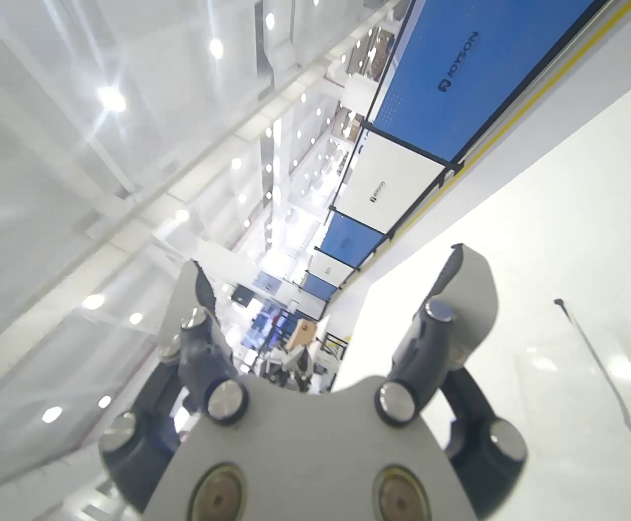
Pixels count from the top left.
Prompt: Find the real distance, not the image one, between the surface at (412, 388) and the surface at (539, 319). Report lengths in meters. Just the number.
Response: 0.276

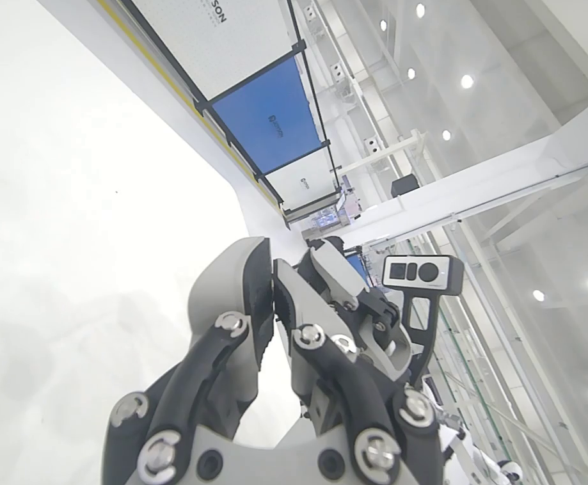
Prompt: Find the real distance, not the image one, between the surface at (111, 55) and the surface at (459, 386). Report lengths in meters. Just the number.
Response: 5.749

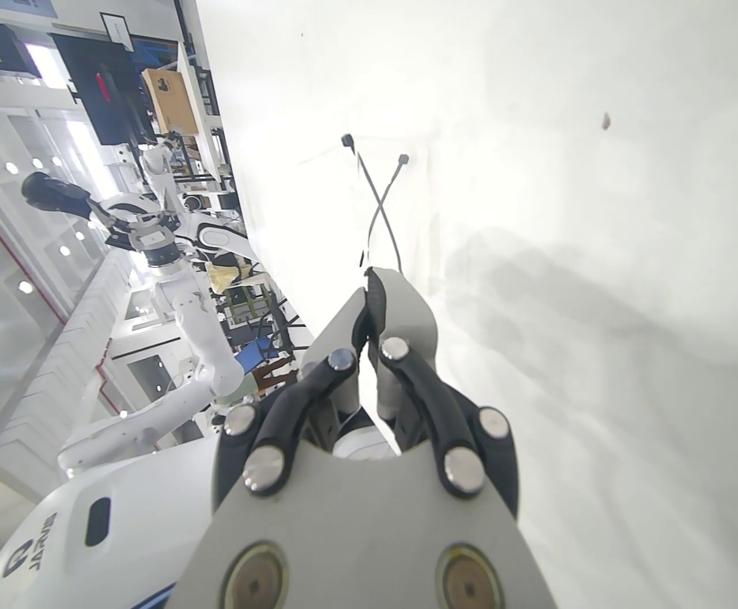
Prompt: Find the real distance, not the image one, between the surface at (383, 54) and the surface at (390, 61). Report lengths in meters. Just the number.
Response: 0.007

